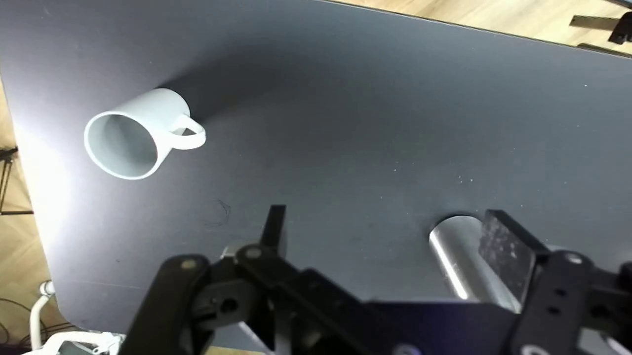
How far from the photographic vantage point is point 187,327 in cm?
8.7

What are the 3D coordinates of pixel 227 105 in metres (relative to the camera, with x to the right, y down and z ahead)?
(-0.127, -0.105, 0.513)

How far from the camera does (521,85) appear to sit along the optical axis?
1.614 ft

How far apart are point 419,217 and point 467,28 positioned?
11.51 inches

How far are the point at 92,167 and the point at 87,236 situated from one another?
0.481 ft

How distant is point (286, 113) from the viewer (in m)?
0.517

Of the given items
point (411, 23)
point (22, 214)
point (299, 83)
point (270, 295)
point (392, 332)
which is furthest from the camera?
point (22, 214)

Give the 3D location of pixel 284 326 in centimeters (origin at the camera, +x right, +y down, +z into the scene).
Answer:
(-0.9, 3.9, 9.7)

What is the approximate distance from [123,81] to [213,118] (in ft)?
0.423

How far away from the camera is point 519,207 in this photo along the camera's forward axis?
0.589 metres

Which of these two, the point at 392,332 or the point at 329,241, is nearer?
the point at 392,332

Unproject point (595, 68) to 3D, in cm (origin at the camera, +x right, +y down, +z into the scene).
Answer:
(36.6, -14.7, 47.8)

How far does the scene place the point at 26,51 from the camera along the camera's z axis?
483 millimetres

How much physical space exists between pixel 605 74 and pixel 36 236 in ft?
7.330

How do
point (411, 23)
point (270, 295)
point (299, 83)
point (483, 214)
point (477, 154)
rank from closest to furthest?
point (270, 295) < point (411, 23) < point (299, 83) < point (477, 154) < point (483, 214)

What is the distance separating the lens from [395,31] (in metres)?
0.461

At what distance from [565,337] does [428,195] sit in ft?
1.715

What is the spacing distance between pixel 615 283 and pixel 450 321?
6.3 centimetres

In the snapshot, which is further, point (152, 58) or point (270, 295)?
point (152, 58)

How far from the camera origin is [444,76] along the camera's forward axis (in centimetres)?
48.7

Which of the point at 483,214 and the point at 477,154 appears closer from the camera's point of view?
the point at 477,154

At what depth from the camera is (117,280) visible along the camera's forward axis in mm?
686

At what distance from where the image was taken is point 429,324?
8.8 cm
